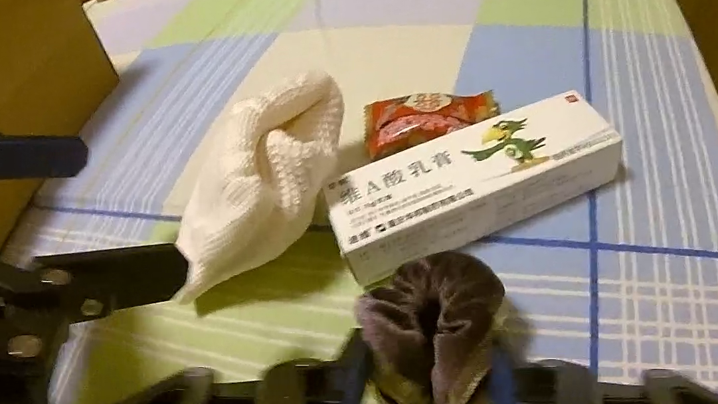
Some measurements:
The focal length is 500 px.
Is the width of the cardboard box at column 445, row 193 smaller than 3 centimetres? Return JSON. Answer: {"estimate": false}
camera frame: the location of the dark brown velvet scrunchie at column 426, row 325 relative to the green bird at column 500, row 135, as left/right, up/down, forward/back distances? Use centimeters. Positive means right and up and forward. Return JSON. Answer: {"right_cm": -3.1, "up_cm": -6.6, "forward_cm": -7.1}
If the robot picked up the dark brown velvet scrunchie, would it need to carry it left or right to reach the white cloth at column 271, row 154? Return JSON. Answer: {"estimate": "left"}
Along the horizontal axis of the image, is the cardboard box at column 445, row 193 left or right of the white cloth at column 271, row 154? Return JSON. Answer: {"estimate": "right"}
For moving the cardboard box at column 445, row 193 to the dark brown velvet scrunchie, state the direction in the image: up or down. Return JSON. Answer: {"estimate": "down"}
